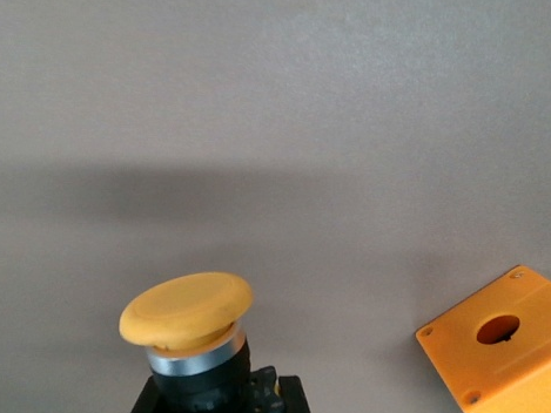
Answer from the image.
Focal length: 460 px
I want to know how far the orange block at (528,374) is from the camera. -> Its depth is about 180 mm.
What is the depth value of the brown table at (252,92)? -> 228 mm or so.
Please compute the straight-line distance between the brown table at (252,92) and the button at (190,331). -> roughly 142 mm
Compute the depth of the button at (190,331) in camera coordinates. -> 119 mm from the camera.
